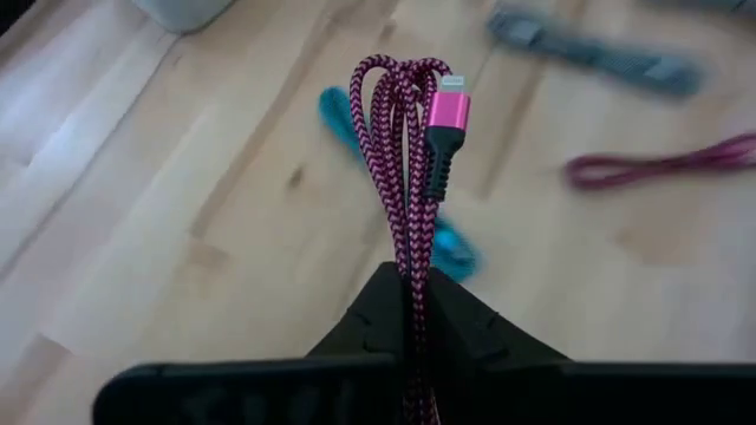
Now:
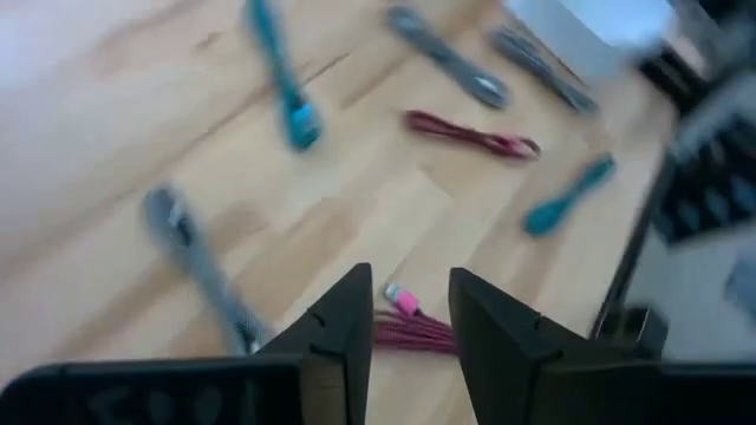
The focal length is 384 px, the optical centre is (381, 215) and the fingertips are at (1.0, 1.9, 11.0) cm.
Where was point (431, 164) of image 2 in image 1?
[626, 226]
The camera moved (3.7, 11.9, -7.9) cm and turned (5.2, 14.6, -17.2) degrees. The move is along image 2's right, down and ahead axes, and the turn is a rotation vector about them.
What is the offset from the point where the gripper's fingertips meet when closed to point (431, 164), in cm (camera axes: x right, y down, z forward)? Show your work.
Same point in image 1: (626, 226)
Lens distortion: small
Corrected for the turn = (626, 226) rotated by (-5.2, -14.6, 17.2) degrees = (492, 309)
Disparity in y = 309 - 164 = 145 px
Pixels from centre = 309 - 215 = 94 px
Depth = (focal length * move down - pixels from centre * move ahead) / disparity = (384 * 11.9 - 94 * (-7.9)) / 145 = (4569.6 - (-742.6)) / 145 = 5312.2 / 145 = 36.6 cm
Right of the camera = (x - centre x) * depth / focal length = (431 - 381) * 36.6 / 384 = 4.8 cm
Down from the camera = (y - centre y) * depth / focal length = (164 - 215) * 36.6 / 384 = -4.9 cm
From the fingertips = (right, down, depth) - fingertips = (4.8, -4.9, 36.6) - (1.0, 1.9, 11.0) = (3.8, -6.8, 25.6) cm
Would closing now pinch that exact spot? no
